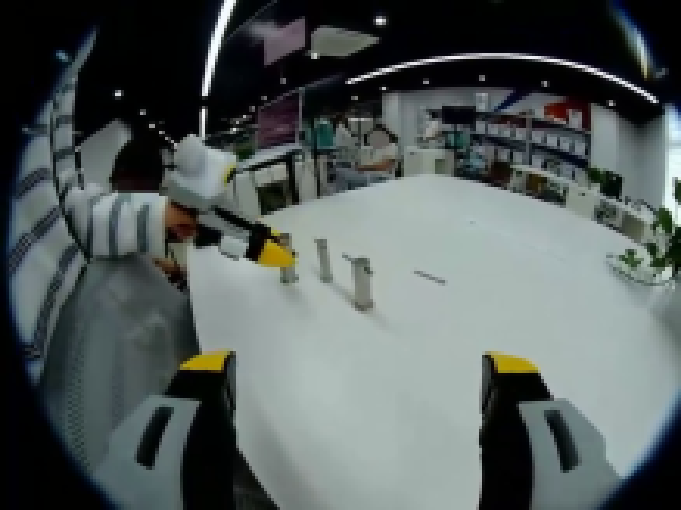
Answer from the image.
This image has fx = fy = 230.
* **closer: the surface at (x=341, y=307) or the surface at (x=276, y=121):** the surface at (x=341, y=307)
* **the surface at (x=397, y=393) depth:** 17.0 cm
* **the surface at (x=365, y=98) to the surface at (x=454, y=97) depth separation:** 106.4 cm
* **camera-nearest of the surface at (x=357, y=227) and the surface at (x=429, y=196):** the surface at (x=357, y=227)
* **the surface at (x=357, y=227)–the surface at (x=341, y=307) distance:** 26.3 cm
